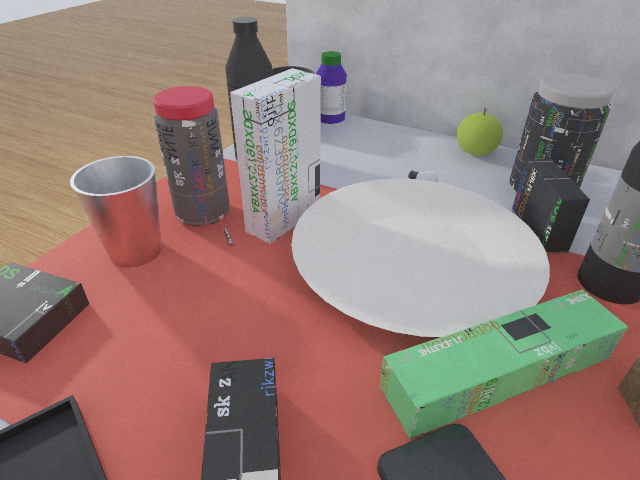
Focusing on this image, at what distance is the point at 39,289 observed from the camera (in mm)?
422

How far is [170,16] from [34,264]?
4711mm

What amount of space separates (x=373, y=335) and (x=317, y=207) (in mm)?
178

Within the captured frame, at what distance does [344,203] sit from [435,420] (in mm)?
282

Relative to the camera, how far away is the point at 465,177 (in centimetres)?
64.2

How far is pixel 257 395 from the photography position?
1.069 feet

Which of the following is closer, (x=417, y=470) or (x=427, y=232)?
(x=417, y=470)

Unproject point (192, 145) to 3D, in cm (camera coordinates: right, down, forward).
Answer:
(-12.8, -9.5, 48.0)

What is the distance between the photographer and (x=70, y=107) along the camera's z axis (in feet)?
9.034

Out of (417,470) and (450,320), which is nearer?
(417,470)

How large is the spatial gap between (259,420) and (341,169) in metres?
0.414

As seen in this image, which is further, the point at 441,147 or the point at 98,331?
the point at 441,147

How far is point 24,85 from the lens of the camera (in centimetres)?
303.5

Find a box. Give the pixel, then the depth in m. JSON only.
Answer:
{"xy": [497, 360], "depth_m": 0.349}

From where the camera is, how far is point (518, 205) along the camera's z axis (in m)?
0.559

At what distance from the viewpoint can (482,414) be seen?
0.358 m

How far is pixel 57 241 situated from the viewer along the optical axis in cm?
175.0

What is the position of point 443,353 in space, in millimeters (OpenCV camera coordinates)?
(91, 84, 353)
